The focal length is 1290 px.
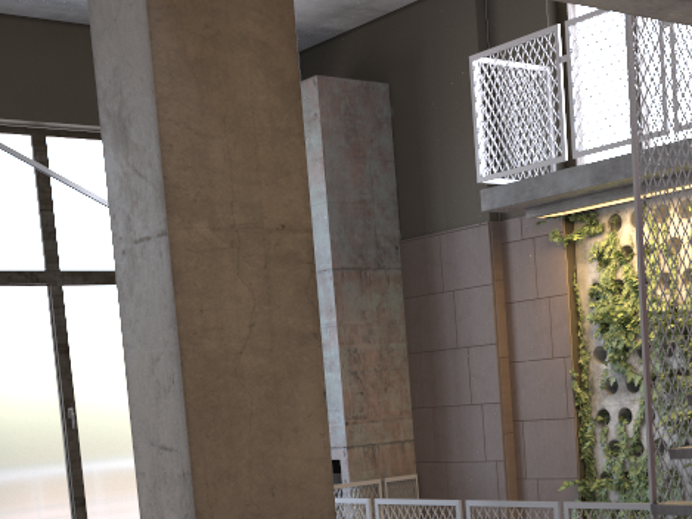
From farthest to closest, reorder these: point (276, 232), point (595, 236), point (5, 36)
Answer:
1. point (5, 36)
2. point (595, 236)
3. point (276, 232)

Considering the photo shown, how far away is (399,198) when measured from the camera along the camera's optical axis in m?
12.2

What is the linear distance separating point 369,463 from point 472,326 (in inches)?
60.7

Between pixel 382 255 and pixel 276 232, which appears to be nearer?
pixel 276 232

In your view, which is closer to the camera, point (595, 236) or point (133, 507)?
point (595, 236)

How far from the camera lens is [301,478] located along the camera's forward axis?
4031 mm

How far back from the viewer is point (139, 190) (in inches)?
157

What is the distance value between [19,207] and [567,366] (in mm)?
4850

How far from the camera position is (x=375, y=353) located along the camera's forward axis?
38.8 ft

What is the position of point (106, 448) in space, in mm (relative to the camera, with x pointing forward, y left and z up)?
(11651, 2162, -1684)

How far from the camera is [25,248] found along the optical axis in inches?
452

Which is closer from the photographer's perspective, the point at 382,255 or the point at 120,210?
the point at 120,210

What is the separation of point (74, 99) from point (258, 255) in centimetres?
810

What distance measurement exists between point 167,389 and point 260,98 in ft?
3.06

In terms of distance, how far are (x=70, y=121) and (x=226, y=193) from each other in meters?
8.02

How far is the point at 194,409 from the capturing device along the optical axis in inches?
151

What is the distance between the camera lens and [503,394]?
11111 millimetres

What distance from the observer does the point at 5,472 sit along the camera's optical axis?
1103cm

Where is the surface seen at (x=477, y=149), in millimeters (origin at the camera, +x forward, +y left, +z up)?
(10303, -1004, 810)

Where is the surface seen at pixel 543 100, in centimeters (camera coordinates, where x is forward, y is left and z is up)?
(1098, -160, 124)

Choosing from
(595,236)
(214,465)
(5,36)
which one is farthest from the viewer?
(5,36)

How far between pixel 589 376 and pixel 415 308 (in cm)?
196

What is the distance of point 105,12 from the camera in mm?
4110
